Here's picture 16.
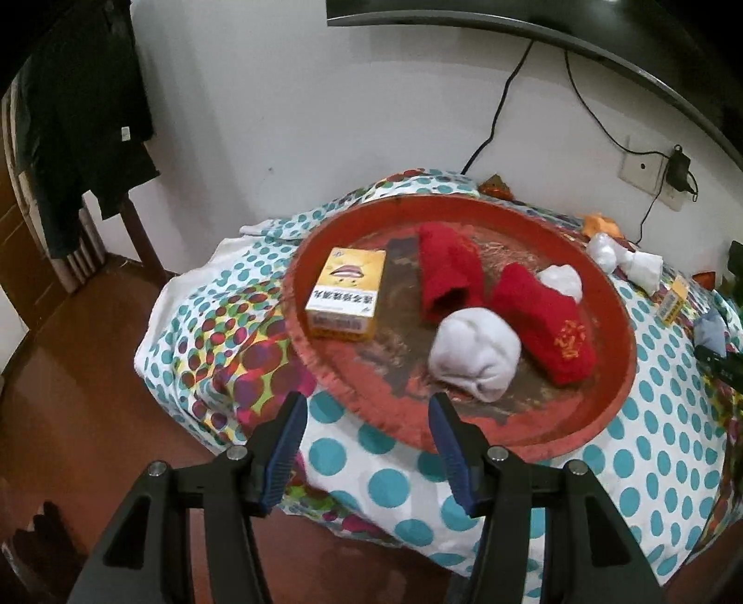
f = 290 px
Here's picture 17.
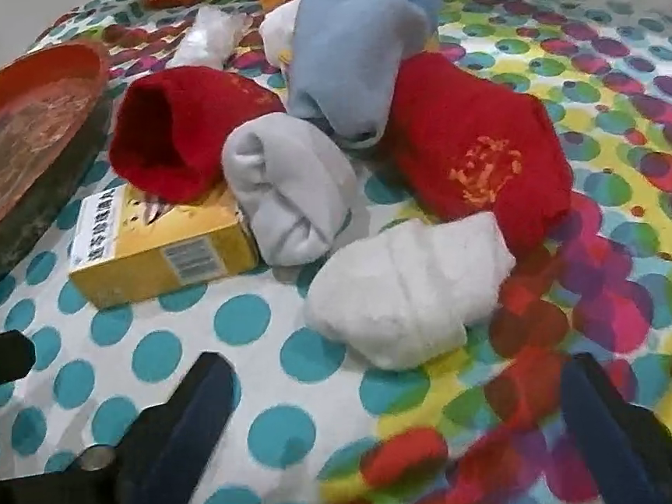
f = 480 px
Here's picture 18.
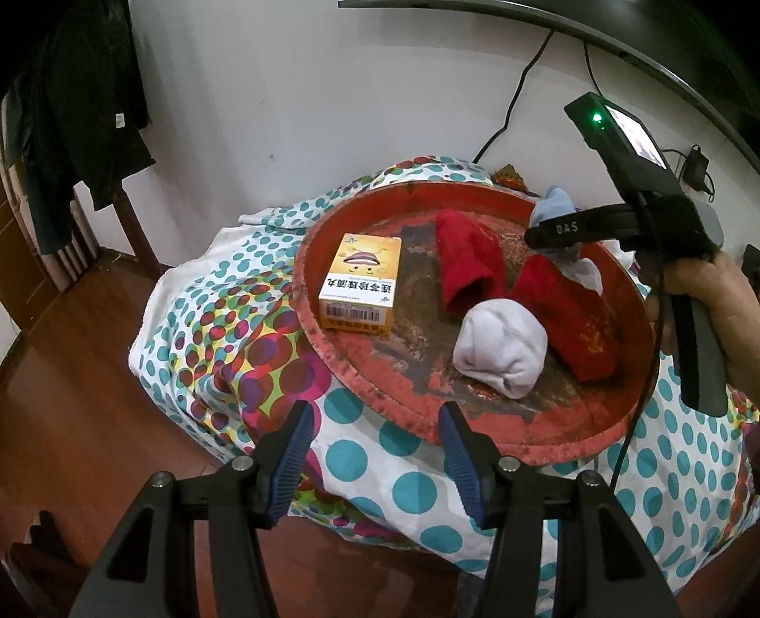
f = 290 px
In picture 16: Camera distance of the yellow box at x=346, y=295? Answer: Somewhere near 21.5 cm.
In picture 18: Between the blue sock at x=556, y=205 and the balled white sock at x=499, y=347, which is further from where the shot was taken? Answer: It's the blue sock.
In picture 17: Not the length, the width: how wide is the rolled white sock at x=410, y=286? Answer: I'd put it at 4.8 cm.
